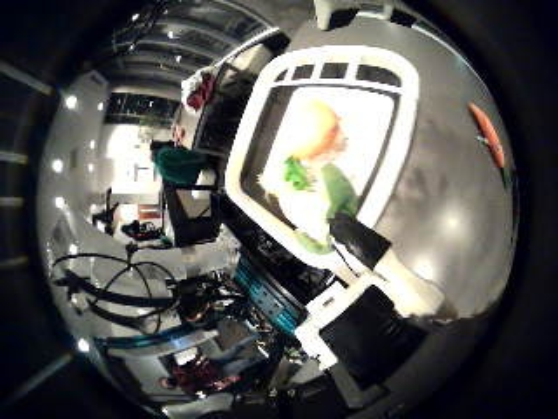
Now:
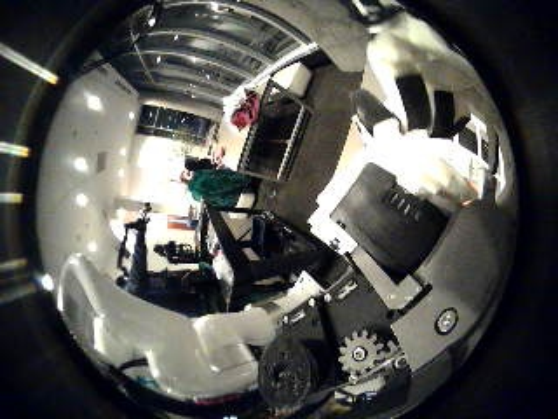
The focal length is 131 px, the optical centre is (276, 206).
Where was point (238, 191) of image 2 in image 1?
[197, 169]
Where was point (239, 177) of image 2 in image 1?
[197, 156]
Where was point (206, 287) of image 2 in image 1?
hidden
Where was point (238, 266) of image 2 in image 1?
[179, 227]
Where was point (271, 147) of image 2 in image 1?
[230, 125]
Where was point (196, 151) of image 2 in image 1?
[161, 134]
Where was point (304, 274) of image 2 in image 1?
[222, 226]
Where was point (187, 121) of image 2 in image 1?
[154, 105]
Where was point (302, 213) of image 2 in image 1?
hidden
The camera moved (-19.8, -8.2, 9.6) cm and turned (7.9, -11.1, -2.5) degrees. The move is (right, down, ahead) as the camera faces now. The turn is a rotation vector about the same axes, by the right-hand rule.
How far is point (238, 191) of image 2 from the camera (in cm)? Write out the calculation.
In image 1: (197, 169)
Lens distortion: too large to triangulate
Estimated depth ≈ 175.9 cm
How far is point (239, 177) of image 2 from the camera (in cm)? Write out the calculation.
In image 1: (197, 156)
Lens distortion: too large to triangulate
Estimated depth ≈ 177.4 cm
